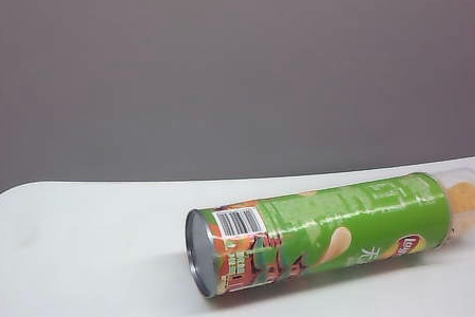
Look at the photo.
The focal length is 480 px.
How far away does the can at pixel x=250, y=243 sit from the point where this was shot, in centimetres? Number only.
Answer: 32.9
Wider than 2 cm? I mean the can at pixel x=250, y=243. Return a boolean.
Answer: true
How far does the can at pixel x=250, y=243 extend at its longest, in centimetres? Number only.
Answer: 20.9
